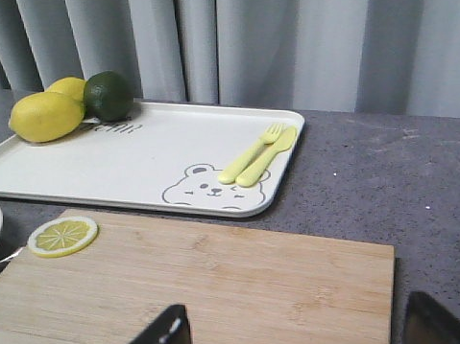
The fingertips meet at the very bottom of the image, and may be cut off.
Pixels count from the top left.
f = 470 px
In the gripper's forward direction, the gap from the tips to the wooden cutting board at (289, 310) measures 20.7 cm.
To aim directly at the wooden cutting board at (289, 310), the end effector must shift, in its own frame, down.
